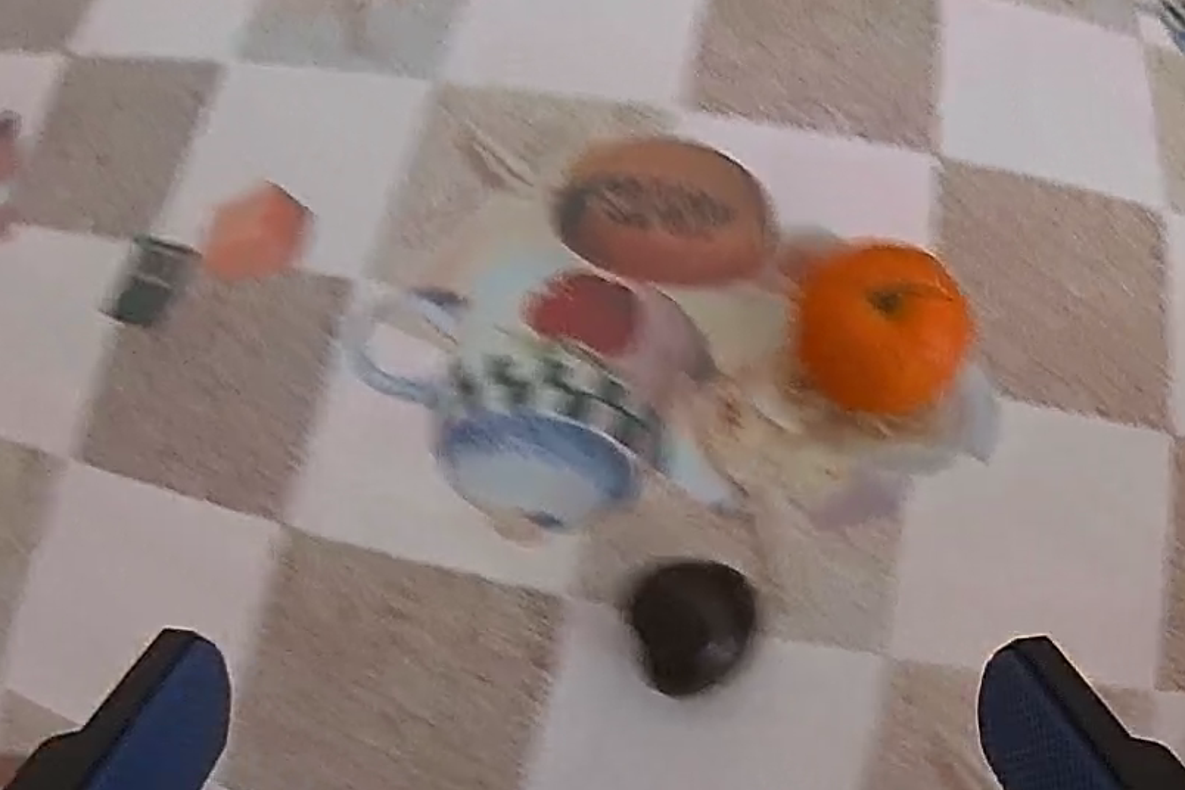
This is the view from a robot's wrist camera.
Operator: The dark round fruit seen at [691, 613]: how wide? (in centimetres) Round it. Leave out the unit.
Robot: 2
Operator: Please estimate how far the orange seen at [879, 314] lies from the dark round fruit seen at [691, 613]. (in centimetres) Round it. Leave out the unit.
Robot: 7
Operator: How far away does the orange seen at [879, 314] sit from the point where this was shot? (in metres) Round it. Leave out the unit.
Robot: 0.17
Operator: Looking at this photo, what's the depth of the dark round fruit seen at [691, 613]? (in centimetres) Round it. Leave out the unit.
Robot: 16
